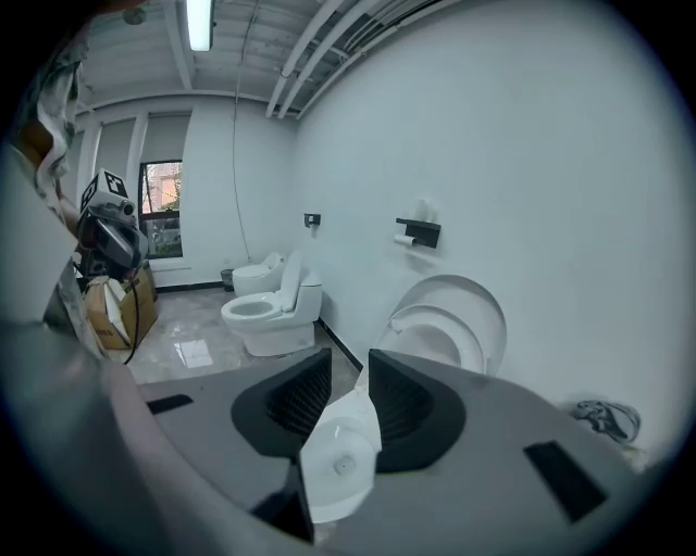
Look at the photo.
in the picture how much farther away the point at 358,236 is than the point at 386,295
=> 0.17 m
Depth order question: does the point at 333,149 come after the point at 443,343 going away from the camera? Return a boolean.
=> true
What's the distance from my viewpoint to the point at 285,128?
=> 1.89 m
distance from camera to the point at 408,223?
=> 0.66 m
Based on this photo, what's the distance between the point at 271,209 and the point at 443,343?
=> 2.58 m
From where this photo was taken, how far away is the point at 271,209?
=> 2.24 m
